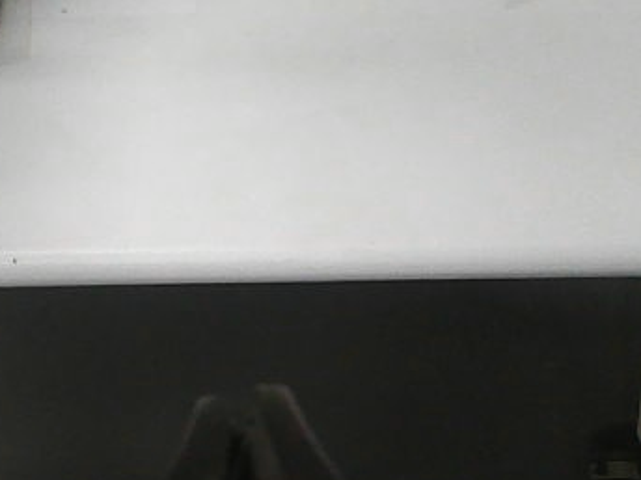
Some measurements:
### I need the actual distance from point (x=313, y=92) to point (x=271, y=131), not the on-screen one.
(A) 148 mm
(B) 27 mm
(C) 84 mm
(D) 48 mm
B

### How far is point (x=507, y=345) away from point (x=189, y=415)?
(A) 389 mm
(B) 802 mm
A

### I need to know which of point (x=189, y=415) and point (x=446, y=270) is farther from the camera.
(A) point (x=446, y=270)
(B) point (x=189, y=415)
B

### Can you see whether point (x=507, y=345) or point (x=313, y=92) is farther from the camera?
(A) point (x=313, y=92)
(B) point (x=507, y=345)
B

